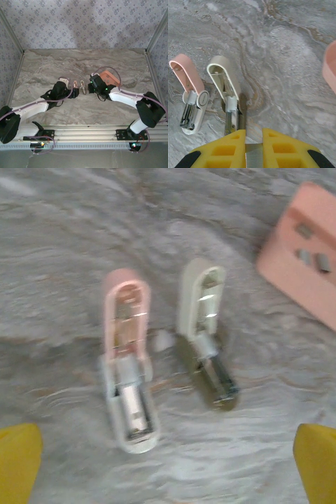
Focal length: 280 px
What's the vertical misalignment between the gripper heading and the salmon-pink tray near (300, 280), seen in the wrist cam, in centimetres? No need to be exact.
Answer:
up 1cm
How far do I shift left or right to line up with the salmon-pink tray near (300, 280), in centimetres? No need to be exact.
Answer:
right 12cm
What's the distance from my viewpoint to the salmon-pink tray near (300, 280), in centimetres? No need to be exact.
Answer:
25cm
